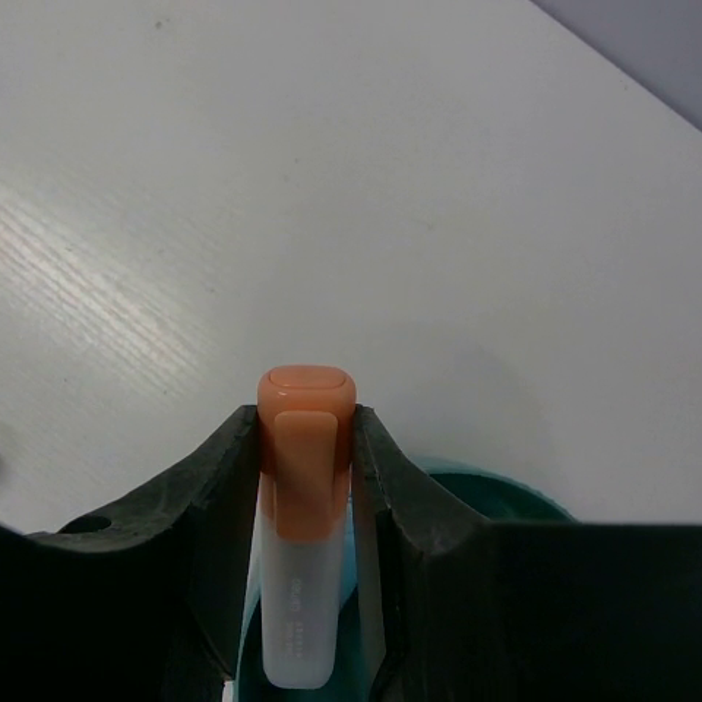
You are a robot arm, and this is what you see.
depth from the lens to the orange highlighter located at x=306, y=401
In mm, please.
133
